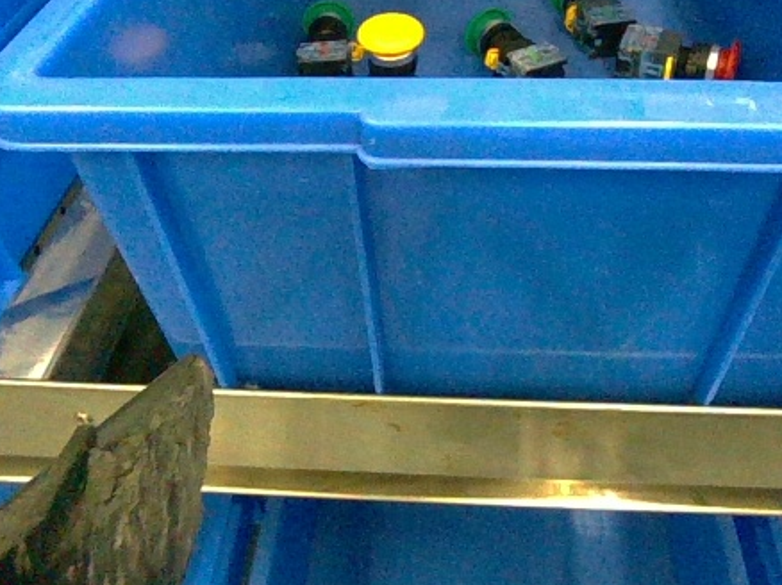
the red button at pixel (x=697, y=57) left or right of hand ... right
the green-capped switch at pixel (x=325, y=16) left or right of hand ... left
the metal rail at pixel (x=500, y=441) left or right of hand ... right
the metal rail at pixel (x=500, y=441) vert. offset from the tool axis, wrist cam (cm; count down as positive) ... +15.3
depth reading for the metal rail at pixel (x=500, y=441) (cm) ... 28.8
